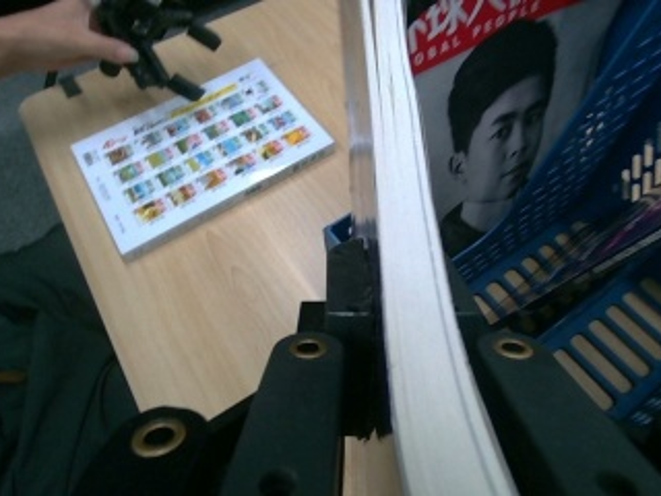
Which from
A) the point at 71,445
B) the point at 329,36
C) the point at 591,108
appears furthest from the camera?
the point at 329,36

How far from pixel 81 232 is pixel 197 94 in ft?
0.67

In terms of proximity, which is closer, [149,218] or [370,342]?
[370,342]

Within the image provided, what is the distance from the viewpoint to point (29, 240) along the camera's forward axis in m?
1.25

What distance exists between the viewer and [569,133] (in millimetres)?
291

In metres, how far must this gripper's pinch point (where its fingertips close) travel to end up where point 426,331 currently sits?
0.05

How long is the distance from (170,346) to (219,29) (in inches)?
19.19

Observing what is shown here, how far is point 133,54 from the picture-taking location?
0.48 meters

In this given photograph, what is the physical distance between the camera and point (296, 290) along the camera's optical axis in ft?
1.44

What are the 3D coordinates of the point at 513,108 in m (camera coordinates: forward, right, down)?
(0.336, 0.139, -0.106)

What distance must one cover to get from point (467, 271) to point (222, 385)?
0.781ft

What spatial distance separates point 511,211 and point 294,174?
9.99 inches

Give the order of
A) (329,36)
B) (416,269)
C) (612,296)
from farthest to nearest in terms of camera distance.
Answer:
(329,36) > (612,296) > (416,269)

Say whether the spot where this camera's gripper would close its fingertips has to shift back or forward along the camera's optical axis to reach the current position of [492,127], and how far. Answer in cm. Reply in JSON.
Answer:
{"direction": "forward", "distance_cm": 22.3}

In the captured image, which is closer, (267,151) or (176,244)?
(176,244)

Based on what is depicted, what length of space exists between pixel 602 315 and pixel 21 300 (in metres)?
0.60

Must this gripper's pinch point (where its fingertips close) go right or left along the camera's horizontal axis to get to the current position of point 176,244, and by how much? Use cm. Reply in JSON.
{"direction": "left", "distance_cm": 17.3}

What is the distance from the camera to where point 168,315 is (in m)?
0.43

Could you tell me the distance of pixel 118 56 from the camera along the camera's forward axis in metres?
0.48

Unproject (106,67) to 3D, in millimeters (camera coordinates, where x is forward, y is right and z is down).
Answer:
(548, -271, -219)

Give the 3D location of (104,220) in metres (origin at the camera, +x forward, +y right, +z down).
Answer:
(0.500, -0.249, -0.031)

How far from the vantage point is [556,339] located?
0.39 metres

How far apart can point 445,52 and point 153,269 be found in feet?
1.12

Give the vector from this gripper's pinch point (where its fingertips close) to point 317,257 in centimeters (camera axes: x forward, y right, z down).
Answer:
(34.4, -2.5, 0.3)

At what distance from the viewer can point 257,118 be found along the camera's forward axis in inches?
21.23

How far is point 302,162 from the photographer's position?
0.51 m

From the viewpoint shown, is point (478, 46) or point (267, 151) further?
point (267, 151)
